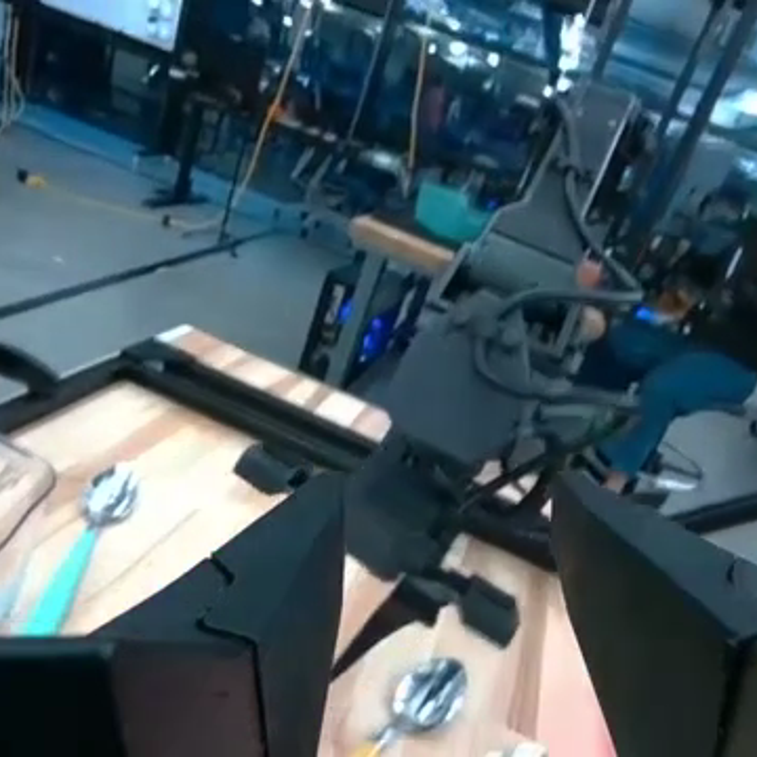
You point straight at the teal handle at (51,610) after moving 224 mm to the left and 225 mm down.
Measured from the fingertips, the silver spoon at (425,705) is 400 mm away.
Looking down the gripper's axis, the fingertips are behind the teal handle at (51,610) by 256 mm.
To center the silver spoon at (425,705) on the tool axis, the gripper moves 15 mm to the right and 304 mm down.
